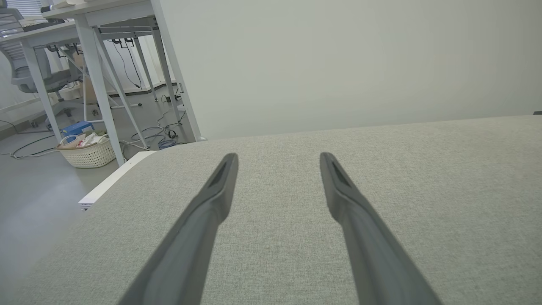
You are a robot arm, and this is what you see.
From this vantage point, how far off is the wicker basket at (87, 153)?
Answer: approx. 1.176 meters
Need to know if the spot at pixel (326, 143) is further from the camera than the spot at pixel (60, 14). (Y/N)
Answer: N
Which of the spot at pixel (453, 91) and the spot at pixel (153, 57) is at the front, depth-wise?
Answer: the spot at pixel (453, 91)
